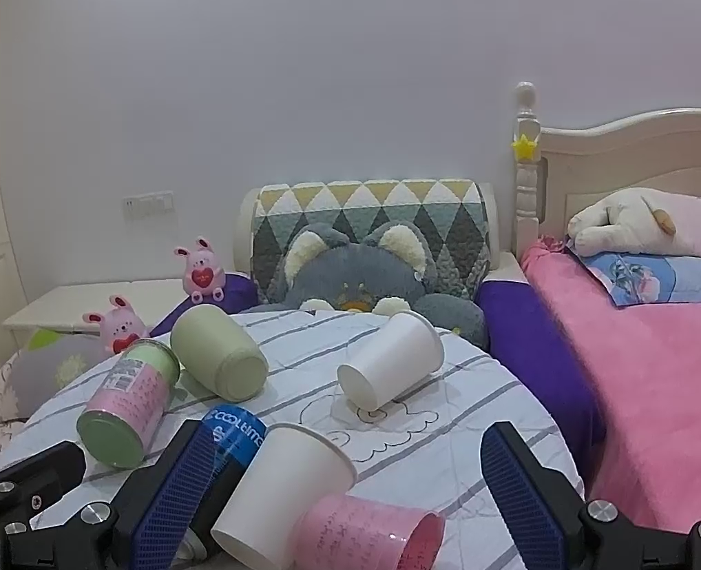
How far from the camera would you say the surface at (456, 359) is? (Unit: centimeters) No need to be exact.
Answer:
45 centimeters
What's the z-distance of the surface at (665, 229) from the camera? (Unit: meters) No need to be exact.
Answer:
0.91 meters
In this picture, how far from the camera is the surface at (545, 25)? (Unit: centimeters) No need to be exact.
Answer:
101 centimeters
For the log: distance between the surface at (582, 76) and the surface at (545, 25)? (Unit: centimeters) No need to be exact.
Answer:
19 centimeters
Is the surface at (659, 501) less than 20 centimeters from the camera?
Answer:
No
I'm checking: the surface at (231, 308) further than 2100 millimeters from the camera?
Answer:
No
